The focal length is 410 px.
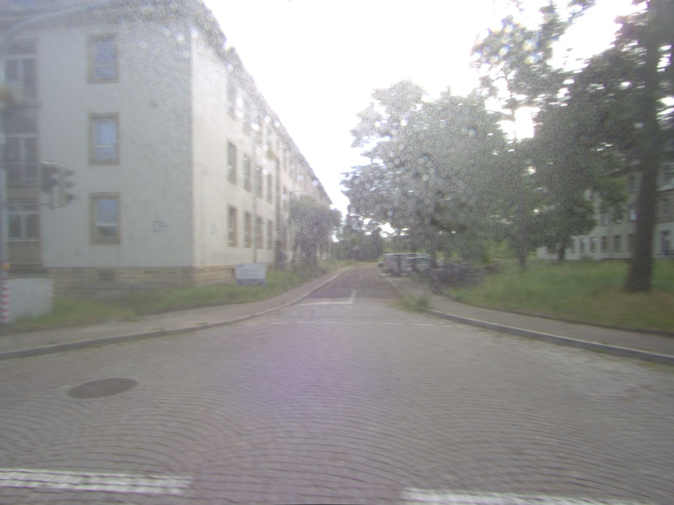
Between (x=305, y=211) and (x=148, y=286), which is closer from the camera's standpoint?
(x=148, y=286)

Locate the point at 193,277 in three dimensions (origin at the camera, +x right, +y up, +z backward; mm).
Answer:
(-6359, -1057, -17977)

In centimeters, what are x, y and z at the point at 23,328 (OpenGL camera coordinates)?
(-650, -152, -826)

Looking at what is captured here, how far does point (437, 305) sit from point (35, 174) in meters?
21.1

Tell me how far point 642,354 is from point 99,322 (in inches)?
419

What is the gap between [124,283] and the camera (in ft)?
59.8

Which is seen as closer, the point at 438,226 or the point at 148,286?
the point at 148,286

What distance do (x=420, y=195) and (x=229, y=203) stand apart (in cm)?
1248

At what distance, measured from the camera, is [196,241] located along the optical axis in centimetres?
1818

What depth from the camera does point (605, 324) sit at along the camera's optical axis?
29.3 feet

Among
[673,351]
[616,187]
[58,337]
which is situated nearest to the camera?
[673,351]

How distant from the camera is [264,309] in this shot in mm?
12578

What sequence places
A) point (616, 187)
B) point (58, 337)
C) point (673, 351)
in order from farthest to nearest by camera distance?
point (616, 187) → point (58, 337) → point (673, 351)

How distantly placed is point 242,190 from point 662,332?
70.2ft

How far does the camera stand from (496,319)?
10.2 metres

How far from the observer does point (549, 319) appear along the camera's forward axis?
9.96 meters

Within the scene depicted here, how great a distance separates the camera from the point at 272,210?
32.8 metres

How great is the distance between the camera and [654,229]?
537 inches

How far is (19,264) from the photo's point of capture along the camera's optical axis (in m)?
18.6

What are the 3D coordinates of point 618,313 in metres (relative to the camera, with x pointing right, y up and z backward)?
(6.36, -1.33, -9.63)

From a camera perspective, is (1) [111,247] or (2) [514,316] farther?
(1) [111,247]

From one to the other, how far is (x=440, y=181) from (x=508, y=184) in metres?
13.0

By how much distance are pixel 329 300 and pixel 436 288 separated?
469cm
